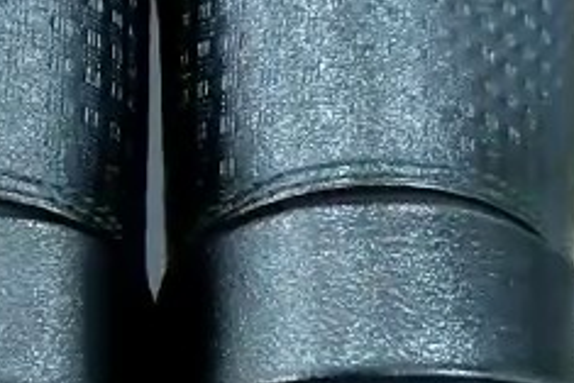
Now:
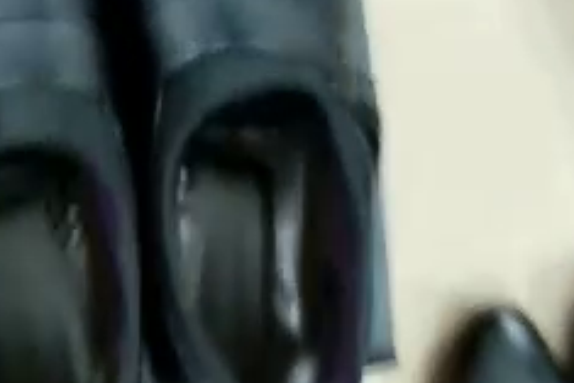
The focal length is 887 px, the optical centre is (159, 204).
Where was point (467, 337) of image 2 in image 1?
hidden
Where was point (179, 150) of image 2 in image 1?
moved
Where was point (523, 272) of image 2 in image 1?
out of view
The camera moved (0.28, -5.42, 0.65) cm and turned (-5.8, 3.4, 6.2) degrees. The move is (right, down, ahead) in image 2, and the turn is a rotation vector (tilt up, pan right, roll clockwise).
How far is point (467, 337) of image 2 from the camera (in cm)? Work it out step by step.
Same point in image 1: hidden, so can't triangulate
Depth ~ 39.4 cm
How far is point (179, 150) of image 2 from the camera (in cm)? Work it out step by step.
Same point in image 1: it moved, so can't triangulate
Depth ~ 22.8 cm
